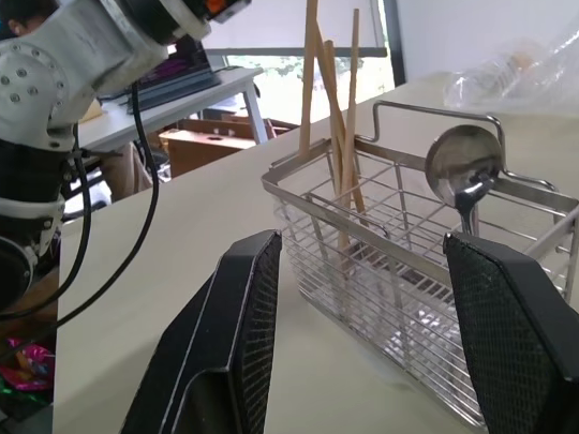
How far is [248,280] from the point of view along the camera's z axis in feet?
0.236

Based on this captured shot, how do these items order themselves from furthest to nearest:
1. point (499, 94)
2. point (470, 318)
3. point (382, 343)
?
point (499, 94) > point (382, 343) > point (470, 318)

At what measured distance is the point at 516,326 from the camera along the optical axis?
0.065m

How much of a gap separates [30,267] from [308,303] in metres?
0.229

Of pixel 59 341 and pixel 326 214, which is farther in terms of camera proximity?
pixel 59 341

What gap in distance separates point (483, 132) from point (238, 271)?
0.210 metres

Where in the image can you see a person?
[25, 9]

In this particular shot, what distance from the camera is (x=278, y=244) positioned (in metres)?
0.095

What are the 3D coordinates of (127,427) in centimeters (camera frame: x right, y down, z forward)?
(-2.2, 2.8, 5.6)

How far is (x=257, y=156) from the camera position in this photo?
0.731m

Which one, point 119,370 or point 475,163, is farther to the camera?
point 119,370

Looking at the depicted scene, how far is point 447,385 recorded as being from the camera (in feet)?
0.914

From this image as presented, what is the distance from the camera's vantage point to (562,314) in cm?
6.3

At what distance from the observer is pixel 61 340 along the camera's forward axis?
0.452 metres

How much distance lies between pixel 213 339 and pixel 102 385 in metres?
0.383

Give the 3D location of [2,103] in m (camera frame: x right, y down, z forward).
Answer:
(-0.177, -0.070, 0.264)

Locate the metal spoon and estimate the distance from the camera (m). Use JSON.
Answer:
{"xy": [463, 167], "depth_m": 0.247}

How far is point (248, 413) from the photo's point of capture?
0.209 feet

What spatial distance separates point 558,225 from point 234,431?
0.201m
